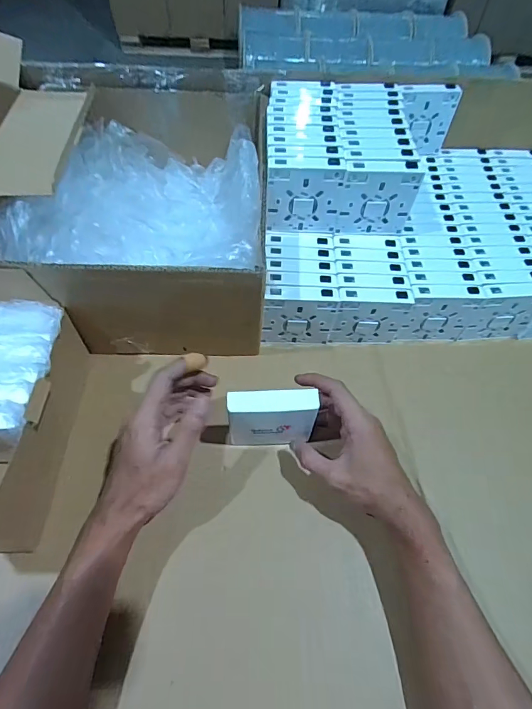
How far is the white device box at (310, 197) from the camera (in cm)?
45.9
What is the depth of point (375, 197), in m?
0.452
